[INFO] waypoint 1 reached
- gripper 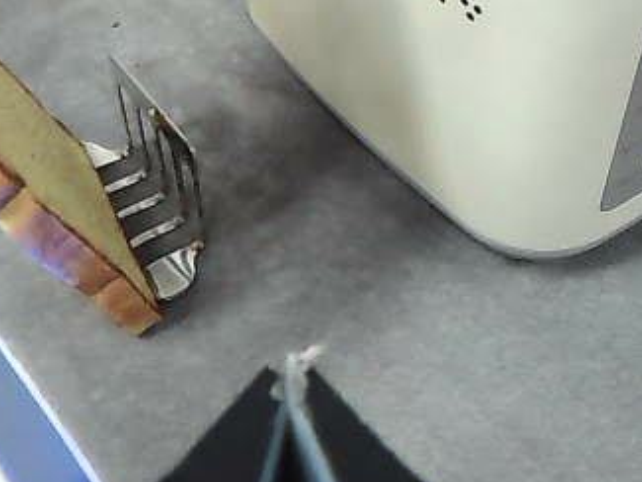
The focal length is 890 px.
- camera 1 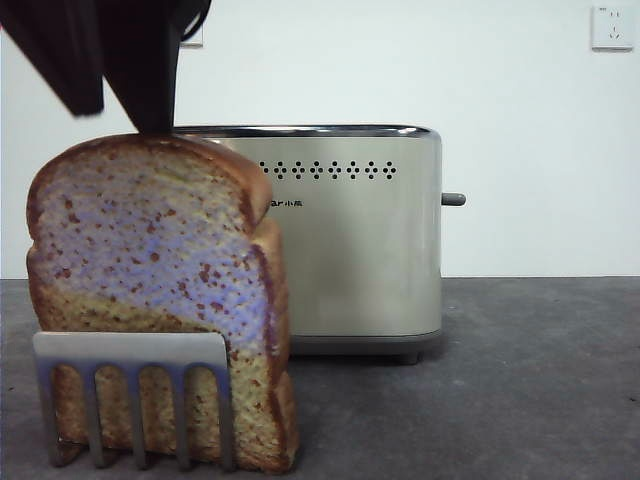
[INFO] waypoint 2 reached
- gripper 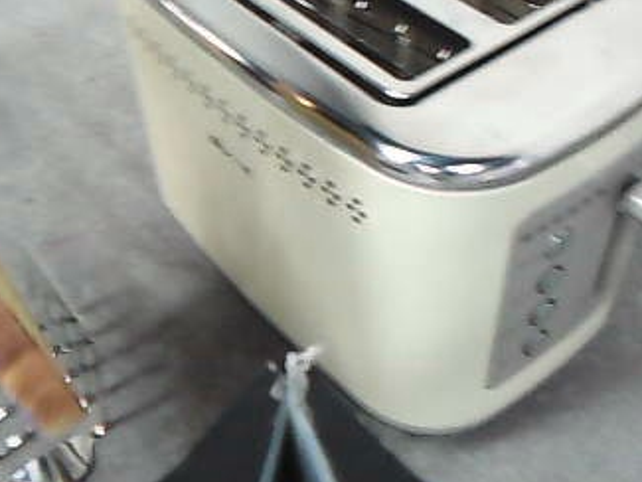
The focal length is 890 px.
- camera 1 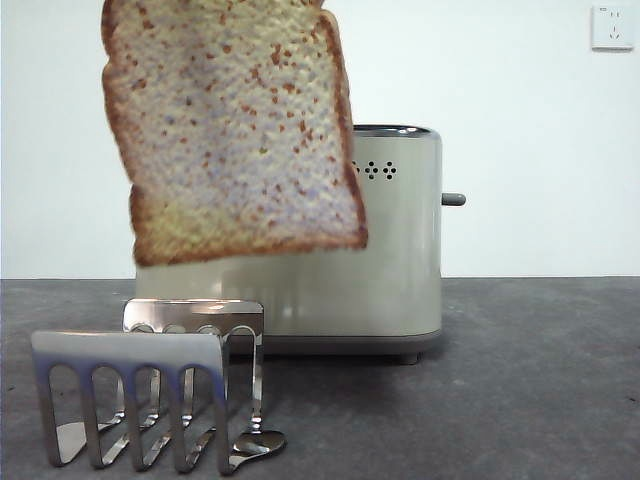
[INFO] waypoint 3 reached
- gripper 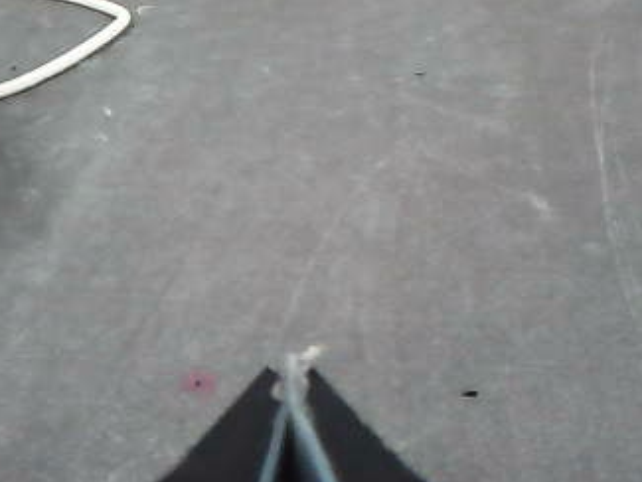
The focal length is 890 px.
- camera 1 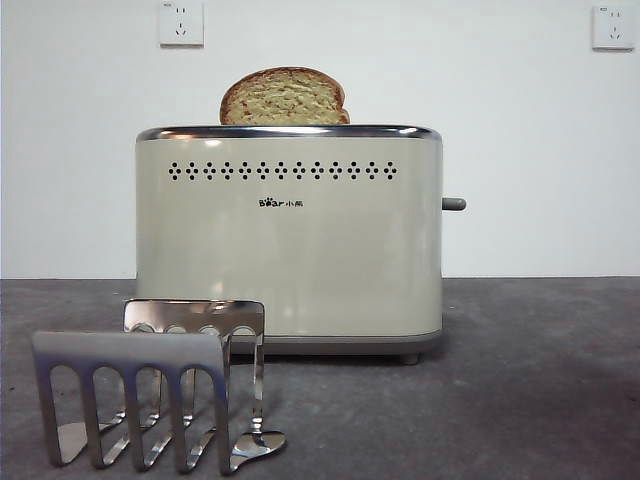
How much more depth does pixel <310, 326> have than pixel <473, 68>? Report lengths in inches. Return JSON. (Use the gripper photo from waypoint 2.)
{"result_in": 3}
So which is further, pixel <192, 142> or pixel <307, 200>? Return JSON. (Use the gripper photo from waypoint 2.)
{"result": "pixel <192, 142>"}
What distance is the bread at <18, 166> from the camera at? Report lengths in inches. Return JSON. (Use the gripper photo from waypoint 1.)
{"result_in": 12}
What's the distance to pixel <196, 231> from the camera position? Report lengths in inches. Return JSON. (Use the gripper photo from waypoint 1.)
{"result_in": 17}
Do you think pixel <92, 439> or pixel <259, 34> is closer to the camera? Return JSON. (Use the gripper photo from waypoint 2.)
{"result": "pixel <259, 34>"}
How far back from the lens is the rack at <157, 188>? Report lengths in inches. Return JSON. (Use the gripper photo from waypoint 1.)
{"result_in": 17}
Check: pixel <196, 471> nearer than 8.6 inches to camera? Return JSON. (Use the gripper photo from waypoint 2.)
{"result": true}
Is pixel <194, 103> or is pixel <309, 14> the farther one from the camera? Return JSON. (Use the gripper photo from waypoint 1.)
{"result": "pixel <194, 103>"}
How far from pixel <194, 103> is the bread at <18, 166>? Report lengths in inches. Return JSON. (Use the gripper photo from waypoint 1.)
{"result_in": 7}
